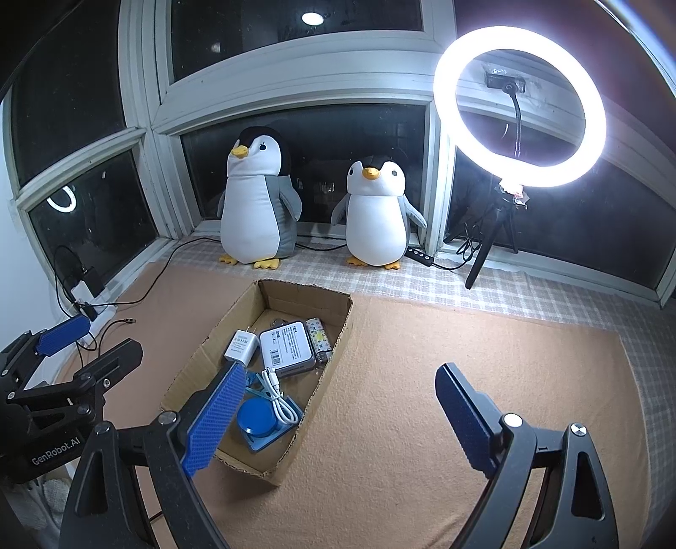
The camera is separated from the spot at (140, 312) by 45.4 centimeters.
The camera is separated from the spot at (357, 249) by 49.4 centimeters.
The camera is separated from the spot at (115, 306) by 46.9 centimeters.
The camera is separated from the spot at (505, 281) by 46.4 centimeters.
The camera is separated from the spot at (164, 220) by 64.3 centimeters.
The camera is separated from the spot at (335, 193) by 56.5 centimeters.
